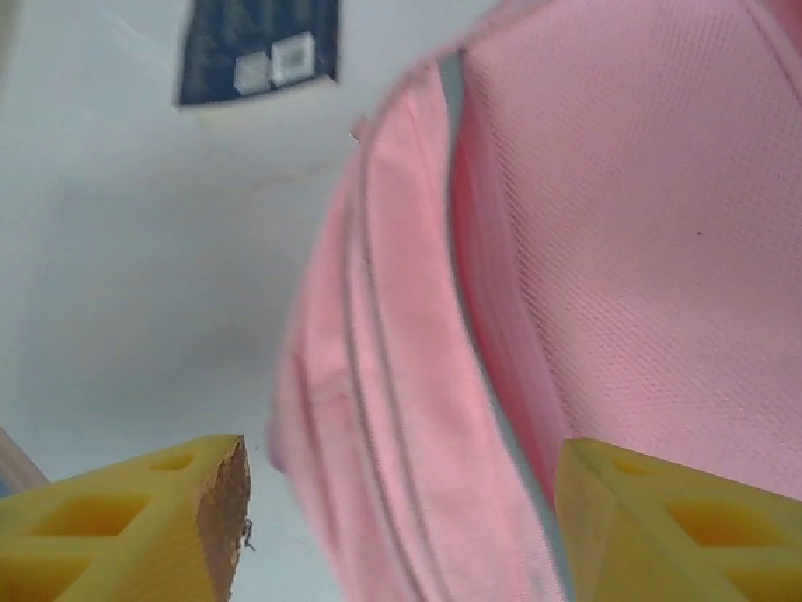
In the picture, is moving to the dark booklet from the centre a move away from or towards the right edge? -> away from
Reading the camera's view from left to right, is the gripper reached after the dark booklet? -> yes
